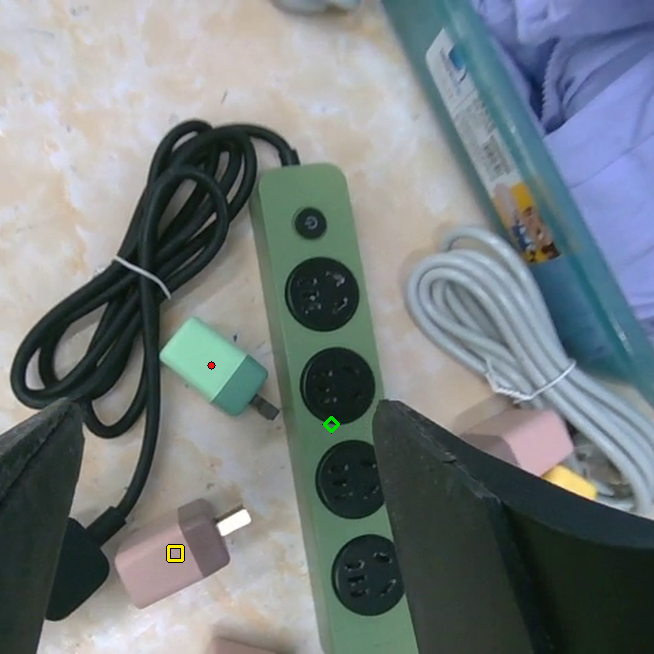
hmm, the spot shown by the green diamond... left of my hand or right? Right.
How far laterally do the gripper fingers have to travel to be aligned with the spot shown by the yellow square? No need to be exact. Left: 3 cm.
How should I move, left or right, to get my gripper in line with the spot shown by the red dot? Left.
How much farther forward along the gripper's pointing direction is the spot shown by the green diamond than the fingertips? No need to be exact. 7 cm.
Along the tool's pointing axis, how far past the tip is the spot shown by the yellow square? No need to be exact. 1 cm.
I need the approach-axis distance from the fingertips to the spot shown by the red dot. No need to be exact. 8 cm.
